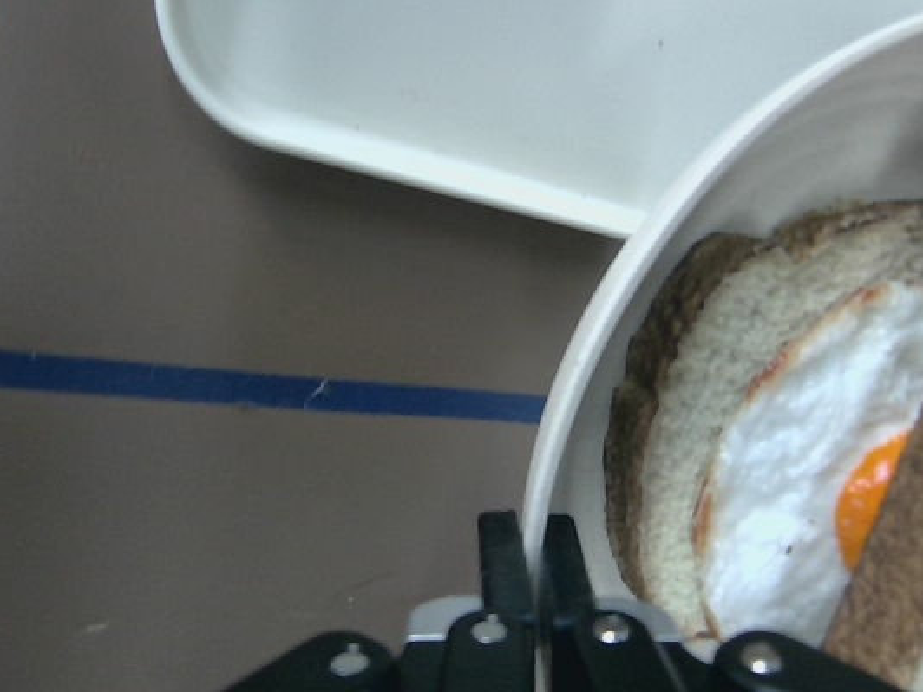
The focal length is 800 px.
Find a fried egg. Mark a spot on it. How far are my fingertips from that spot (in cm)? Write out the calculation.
Where the fingertips would meet: pixel (523, 567), depth ≈ 16.0 cm
Fried egg: pixel (797, 483), depth ≈ 15.7 cm
Ahead = object depth − fingertip depth = 15.7 − 16.0 = -0.3 cm
Right of the fingertips ≈ 5.3 cm
Down from the fingertips ≈ -1.8 cm
Straight-line distance = √(ahead² + right² + down²) = √((-0.3)² + 5.3² + (-1.8)²) = 5.6 cm
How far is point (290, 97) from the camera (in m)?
0.210
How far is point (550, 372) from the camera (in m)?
0.269
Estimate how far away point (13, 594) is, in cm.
21.5
